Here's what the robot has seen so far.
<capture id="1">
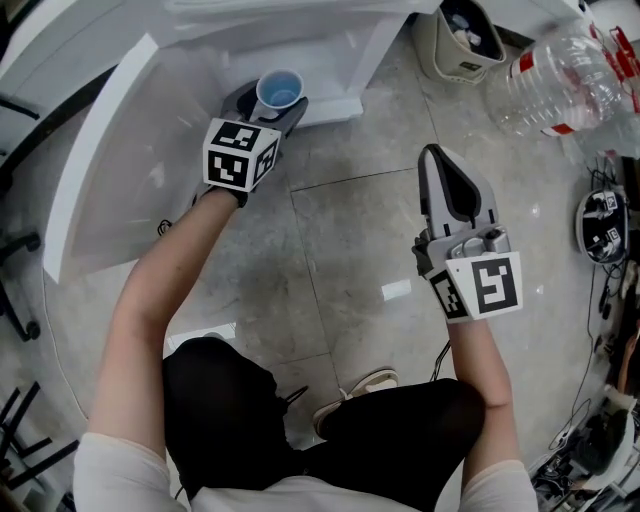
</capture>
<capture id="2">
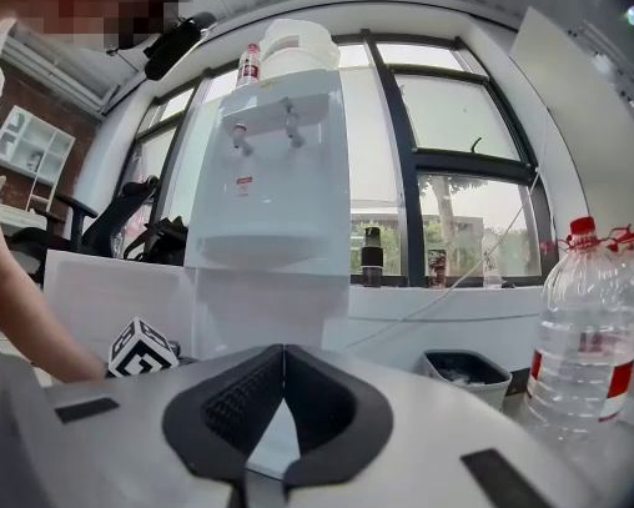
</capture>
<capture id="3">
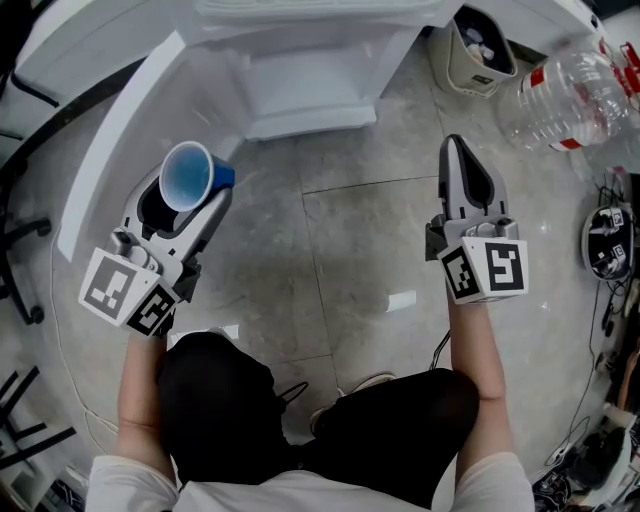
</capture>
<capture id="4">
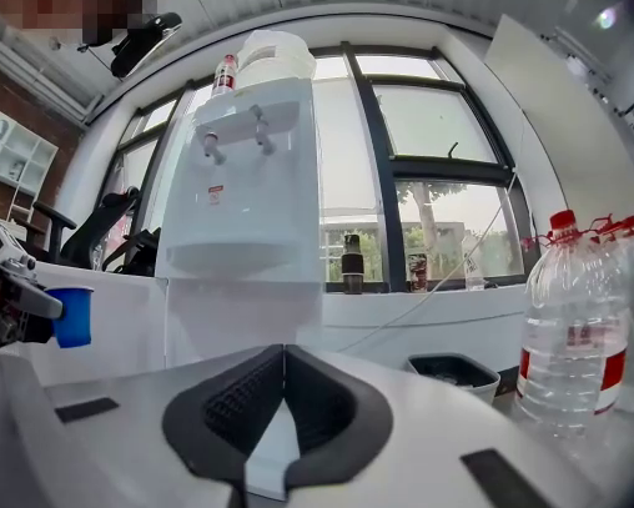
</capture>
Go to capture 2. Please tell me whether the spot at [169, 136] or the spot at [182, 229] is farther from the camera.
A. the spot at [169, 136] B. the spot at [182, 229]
A
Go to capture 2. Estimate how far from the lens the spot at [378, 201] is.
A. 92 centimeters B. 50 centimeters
A
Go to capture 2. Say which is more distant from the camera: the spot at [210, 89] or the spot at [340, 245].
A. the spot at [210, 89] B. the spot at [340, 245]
A
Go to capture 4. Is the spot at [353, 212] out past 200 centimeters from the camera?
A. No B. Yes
A
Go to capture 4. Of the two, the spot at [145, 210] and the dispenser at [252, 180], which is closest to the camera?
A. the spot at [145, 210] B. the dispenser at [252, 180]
B
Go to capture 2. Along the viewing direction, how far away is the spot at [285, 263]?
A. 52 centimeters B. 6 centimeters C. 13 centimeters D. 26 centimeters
D
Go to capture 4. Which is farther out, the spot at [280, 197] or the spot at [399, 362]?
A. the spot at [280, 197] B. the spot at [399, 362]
B
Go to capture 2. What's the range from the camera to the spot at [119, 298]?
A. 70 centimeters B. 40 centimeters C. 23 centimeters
C
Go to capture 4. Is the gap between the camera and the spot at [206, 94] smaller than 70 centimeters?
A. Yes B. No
B
